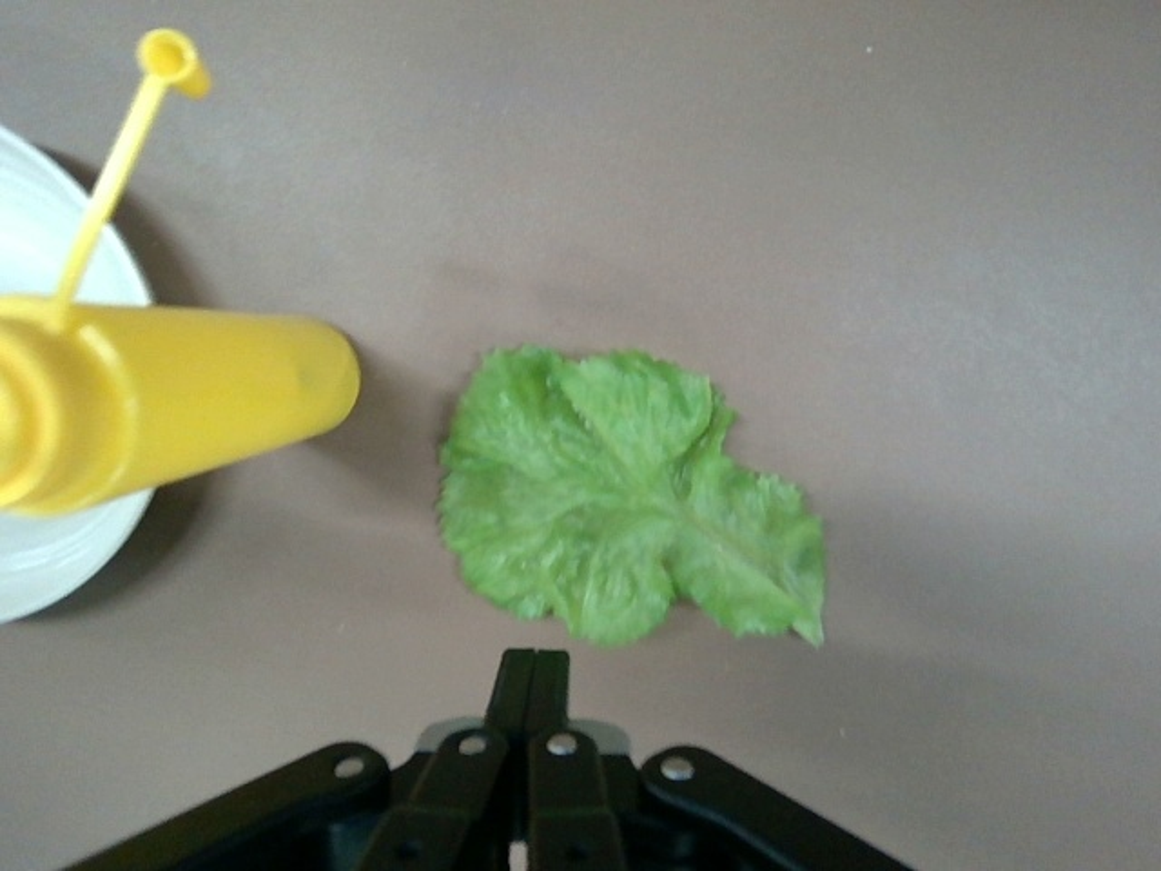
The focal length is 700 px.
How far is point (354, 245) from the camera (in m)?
0.26
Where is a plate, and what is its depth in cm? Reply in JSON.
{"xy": [55, 554], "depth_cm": 26.7}
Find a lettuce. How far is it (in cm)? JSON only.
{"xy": [594, 503], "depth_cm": 26.1}
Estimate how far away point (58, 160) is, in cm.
26.2
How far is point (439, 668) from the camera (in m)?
0.28
